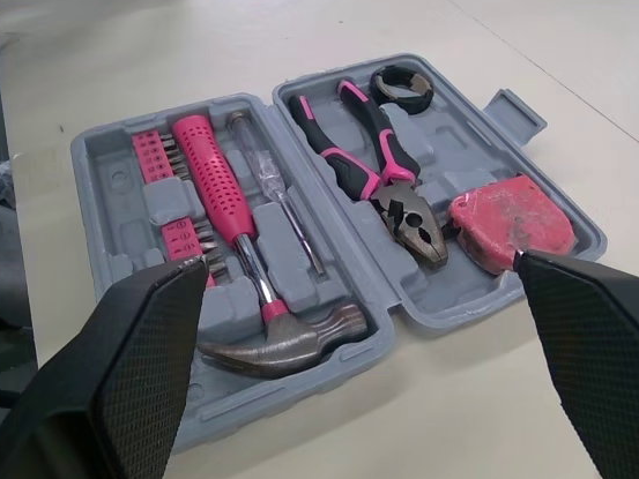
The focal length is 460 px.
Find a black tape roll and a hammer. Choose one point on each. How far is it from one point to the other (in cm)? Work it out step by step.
Black tape roll: pixel (399, 76), depth ≈ 33.7 cm
Hammer: pixel (296, 344), depth ≈ 20.1 cm
Offset in the image plane ≈ 17.6 cm
Depth offset = 33.7 − 20.1 = 13.6 cm
Distance = √(offset in the image plane² + depth offset²) = √(17.6² + 13.6²) = 22.2 cm
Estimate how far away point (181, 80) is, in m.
0.350
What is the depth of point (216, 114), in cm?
29.6
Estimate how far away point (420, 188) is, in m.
0.267
